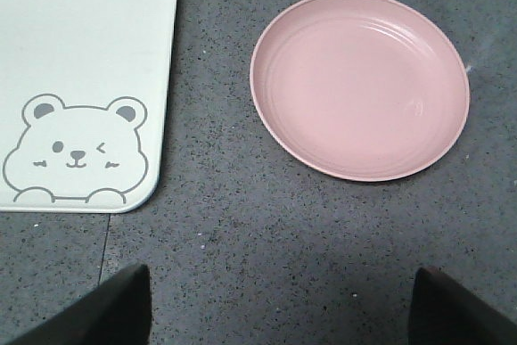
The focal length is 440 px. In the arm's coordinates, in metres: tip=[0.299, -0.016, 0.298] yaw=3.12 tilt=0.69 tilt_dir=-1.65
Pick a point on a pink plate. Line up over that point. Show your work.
Pink plate: pixel (359, 84)
Where the gripper would land: (261, 323)
Error right in the picture ≈ 0.087 m
Error up in the picture ≈ 0.223 m
Picture right, in the arm's axes = (cos(yaw), sin(yaw)) = (cos(3.12), sin(3.12)) = (-1.000, 0.022)
Picture up, in the arm's axes = (-sin(yaw), cos(yaw)) = (-0.022, -1.000)
Move = error right × picture right + error up × picture up = 0.087 × (-1.000, 0.022) + 0.223 × (-0.022, -1.000) = (-0.092, -0.221) m
Goal = tip + move = (0.299, -0.016) + (-0.092, -0.221) = (0.207, -0.237) m
Length of the move = √((-0.092)² + (-0.221)²) = 0.239 m
Already lined up (within 0.02 m)? 0.239 ≥ 0.02, so no
